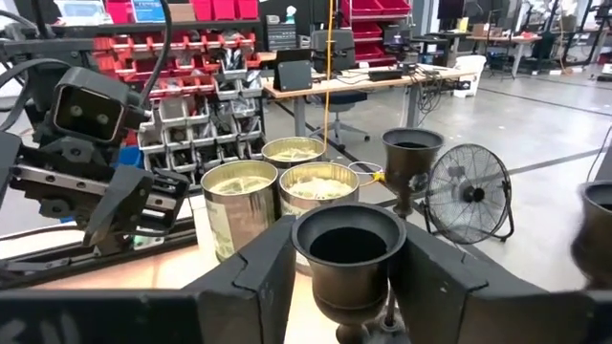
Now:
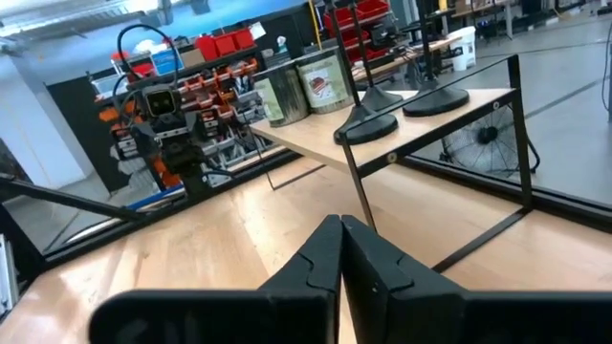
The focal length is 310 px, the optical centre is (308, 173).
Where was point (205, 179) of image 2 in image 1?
[127, 238]
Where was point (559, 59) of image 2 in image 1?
[553, 117]
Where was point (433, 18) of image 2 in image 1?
[449, 36]
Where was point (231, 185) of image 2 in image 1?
[162, 250]
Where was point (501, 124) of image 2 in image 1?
[490, 187]
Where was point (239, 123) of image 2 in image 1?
[219, 99]
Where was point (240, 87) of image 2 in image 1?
[229, 61]
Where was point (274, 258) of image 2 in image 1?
out of view
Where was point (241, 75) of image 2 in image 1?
[233, 49]
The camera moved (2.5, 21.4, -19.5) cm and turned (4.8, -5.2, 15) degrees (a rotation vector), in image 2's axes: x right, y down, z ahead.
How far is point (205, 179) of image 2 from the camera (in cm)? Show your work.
Match in image 1: (127, 238)
Lens distortion: small
With the camera's turn undone = (127, 238) rotated by (-4.8, 5.2, -15) degrees = (184, 303)
Disparity in y = 303 - 179 = 124 px
Pixels from centre = 303 - 173 = 130 px
Depth = (focal length * move down - pixels from centre * move ahead) / disparity = (310 * 21.4 - 130 * (-19.5)) / 124 = (6634 - (-2535)) / 124 = 9169 / 124 = 73.9 cm
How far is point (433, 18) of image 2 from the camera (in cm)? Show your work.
Match in image 1: (449, 36)
Lens distortion: small
With the camera's turn undone = (449, 36) rotated by (-4.8, 5.2, -15) degrees = (440, 26)
Disparity in y = 26 - 18 = 8 px, too small to triangulate
Depth ≈ 497.5 cm
